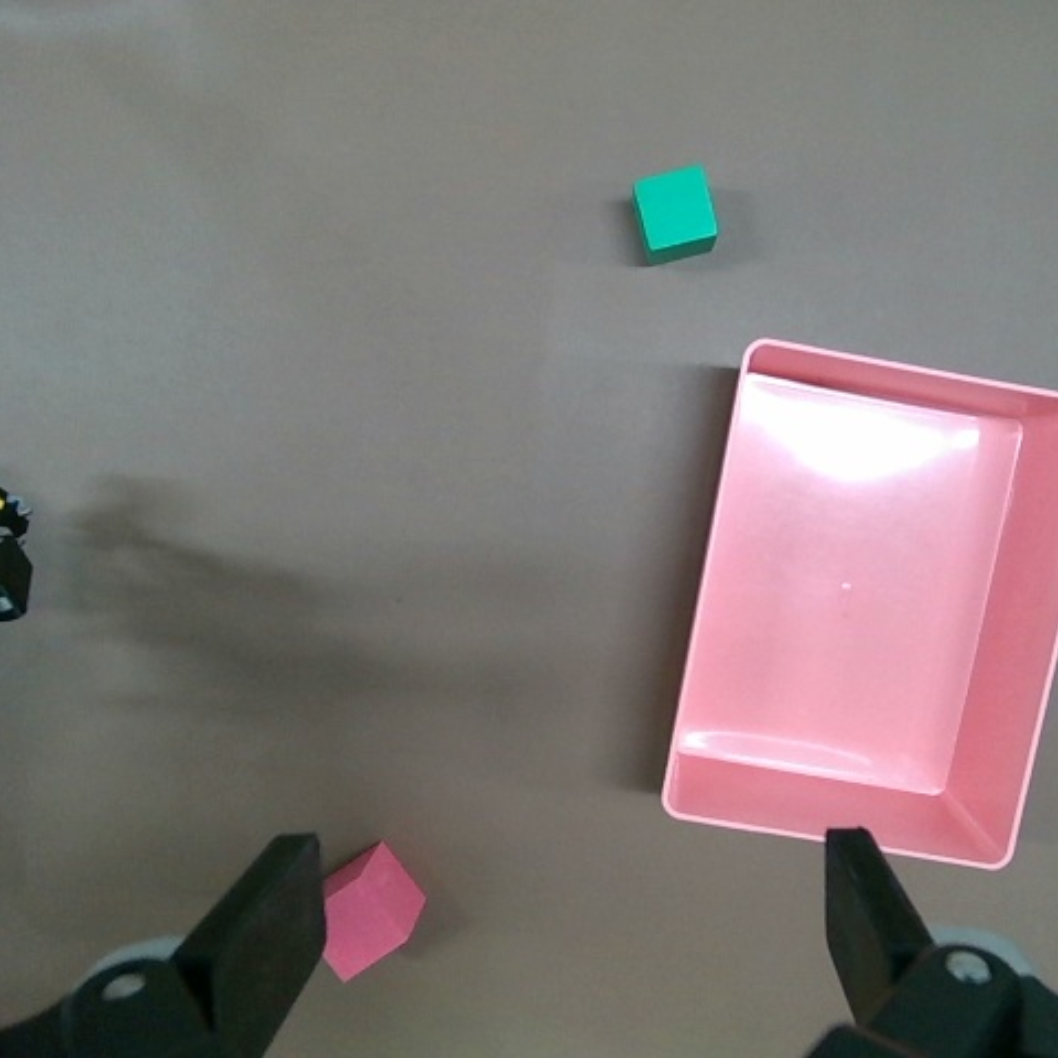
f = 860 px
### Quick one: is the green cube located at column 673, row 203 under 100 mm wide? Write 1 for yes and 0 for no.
1

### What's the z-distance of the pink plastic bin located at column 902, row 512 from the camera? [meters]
About 0.645 m

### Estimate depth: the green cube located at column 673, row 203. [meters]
About 0.578 m

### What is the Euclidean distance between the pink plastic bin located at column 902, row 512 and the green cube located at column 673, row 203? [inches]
About 11.1 in

